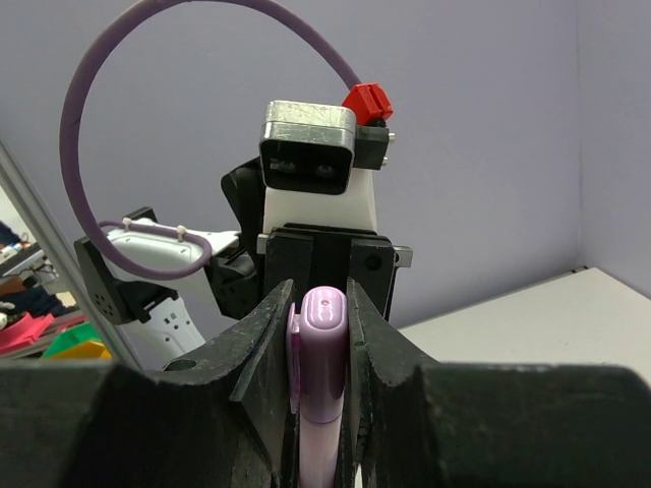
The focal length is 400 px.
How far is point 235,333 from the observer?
0.095m

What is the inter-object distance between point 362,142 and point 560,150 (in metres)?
0.802

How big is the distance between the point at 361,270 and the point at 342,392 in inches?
2.81

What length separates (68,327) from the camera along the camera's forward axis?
3.468 feet

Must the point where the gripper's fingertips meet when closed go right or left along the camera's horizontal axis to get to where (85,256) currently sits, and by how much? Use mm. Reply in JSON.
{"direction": "left", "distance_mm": 265}

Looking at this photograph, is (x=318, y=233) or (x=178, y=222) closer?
(x=318, y=233)

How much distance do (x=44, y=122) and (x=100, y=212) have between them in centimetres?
15.9

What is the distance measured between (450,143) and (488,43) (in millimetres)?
183

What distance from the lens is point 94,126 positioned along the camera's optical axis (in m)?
0.628

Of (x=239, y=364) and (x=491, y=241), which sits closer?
(x=239, y=364)

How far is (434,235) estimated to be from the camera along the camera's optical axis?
83.9cm

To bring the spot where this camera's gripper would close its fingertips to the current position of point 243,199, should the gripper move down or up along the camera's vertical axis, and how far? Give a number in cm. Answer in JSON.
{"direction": "up", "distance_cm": 4.6}

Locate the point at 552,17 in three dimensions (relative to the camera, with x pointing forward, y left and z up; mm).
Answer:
(709, -393, 402)

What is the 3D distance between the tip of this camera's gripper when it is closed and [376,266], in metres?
0.046

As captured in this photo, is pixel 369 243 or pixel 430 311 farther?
pixel 430 311

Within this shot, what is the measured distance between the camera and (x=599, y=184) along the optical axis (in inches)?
31.33

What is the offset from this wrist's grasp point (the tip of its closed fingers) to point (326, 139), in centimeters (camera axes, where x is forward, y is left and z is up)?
(1.7, -0.2, 6.1)

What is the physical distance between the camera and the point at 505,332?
0.753m

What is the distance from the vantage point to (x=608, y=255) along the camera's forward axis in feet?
2.720

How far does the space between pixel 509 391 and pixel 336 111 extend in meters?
0.154

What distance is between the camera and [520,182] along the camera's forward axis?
0.830 metres

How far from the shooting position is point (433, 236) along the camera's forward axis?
84.0 cm

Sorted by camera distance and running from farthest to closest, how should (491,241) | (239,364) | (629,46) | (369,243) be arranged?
(491,241)
(629,46)
(369,243)
(239,364)

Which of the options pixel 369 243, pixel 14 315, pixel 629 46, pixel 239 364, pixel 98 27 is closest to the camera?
pixel 239 364

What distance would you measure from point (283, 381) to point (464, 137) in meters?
0.740

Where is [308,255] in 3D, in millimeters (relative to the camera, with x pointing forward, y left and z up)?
(184, 11, -6)

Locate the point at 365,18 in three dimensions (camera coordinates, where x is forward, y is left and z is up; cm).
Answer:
(64.8, -5.2, 36.4)
